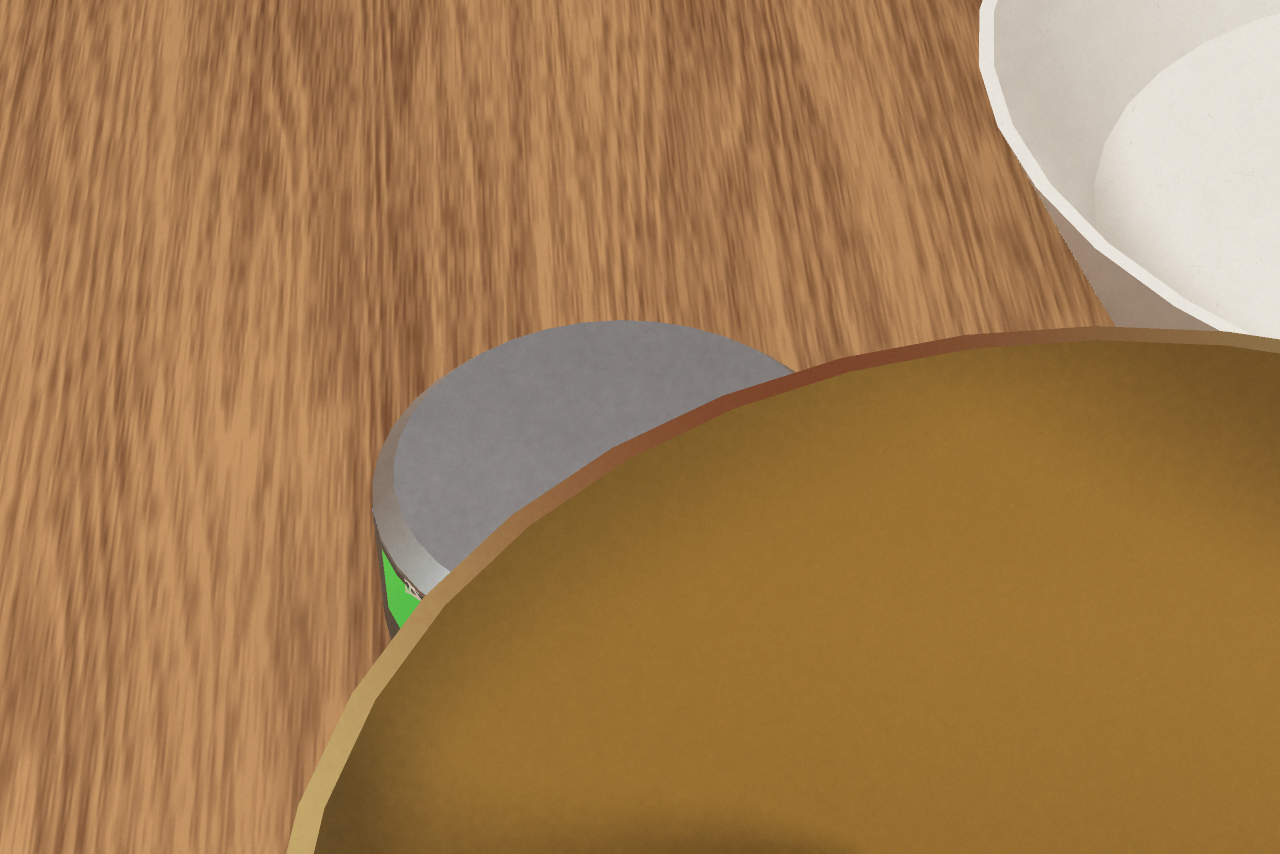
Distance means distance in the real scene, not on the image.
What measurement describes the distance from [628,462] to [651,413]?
0.424ft

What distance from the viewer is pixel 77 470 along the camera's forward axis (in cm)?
51.2

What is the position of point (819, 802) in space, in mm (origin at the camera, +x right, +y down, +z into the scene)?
(27, 57, 401)

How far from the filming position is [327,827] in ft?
0.974

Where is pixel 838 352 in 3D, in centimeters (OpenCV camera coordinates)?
(4.0, -1.5, 53.4)

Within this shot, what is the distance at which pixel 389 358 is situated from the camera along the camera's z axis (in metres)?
0.535

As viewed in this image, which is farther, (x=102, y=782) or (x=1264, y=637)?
(x=102, y=782)

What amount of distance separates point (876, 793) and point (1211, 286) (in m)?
0.180

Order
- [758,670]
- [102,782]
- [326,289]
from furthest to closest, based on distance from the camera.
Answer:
[326,289] > [102,782] > [758,670]

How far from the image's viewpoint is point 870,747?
0.397 meters

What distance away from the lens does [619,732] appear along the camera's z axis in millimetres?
366

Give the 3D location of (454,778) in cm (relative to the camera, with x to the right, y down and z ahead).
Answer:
(-2.3, 4.4, 33.5)

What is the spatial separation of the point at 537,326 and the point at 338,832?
250 millimetres

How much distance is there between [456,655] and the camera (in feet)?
1.067

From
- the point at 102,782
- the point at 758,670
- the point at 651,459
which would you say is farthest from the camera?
the point at 102,782

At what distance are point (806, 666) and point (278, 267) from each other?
215mm

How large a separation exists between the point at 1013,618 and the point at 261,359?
0.203 m

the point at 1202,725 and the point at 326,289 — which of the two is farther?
the point at 326,289

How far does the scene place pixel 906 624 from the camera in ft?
1.256

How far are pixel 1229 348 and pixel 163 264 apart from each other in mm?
275

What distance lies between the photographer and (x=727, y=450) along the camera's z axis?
349 mm

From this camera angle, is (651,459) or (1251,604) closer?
(651,459)

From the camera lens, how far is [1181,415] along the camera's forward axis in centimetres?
36.1
